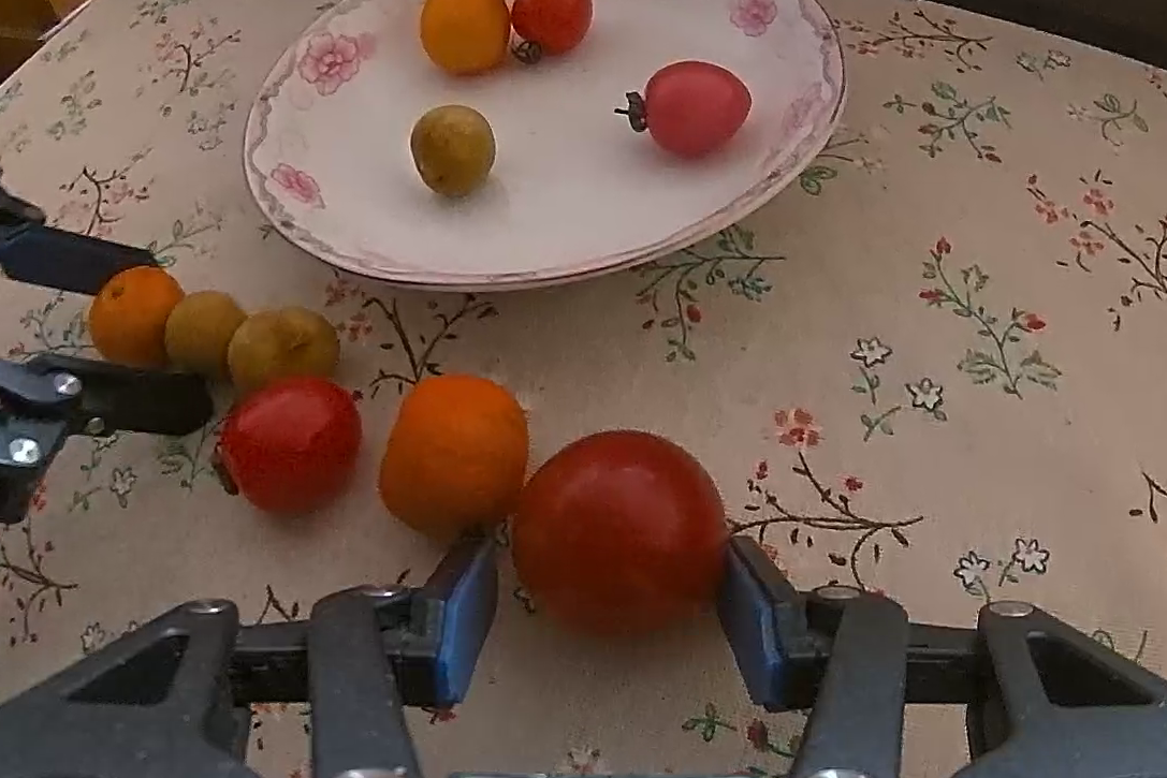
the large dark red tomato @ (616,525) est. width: 3.6 cm
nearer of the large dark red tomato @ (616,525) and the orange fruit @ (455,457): the large dark red tomato
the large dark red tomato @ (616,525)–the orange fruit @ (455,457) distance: 4.7 cm
